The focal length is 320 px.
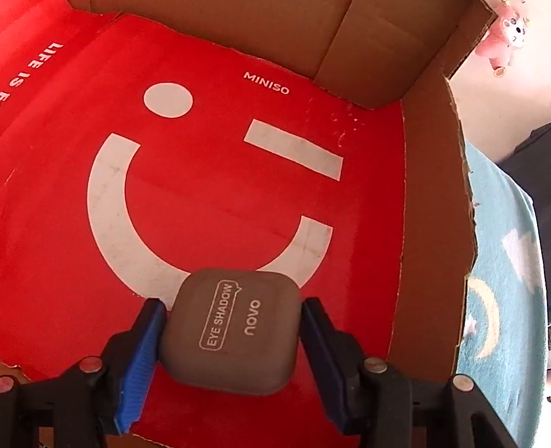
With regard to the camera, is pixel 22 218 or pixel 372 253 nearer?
pixel 22 218

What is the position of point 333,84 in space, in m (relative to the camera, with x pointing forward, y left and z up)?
(0.223, -0.047, 0.107)

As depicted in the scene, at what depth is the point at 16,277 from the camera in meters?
0.110

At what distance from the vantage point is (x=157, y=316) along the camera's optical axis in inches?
3.94

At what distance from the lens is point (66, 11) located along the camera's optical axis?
0.188 m

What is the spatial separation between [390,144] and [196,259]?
0.149 m

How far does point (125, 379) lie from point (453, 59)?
0.228 m

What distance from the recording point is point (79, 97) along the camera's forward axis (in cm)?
15.8

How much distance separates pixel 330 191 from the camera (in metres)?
0.191

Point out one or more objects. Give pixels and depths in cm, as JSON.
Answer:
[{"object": "eye shadow case", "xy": [231, 331], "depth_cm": 10.0}, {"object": "red liner", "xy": [37, 259], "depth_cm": 11.7}]

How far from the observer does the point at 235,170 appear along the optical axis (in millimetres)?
176

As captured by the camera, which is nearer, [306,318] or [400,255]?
[306,318]

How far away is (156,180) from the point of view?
15.5cm

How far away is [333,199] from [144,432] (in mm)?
160

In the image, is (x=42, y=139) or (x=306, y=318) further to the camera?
(x=42, y=139)

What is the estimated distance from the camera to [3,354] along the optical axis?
3.53 inches

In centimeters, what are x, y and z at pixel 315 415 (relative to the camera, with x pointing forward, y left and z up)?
(12.6, -2.1, -8.8)

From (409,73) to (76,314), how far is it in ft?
0.833
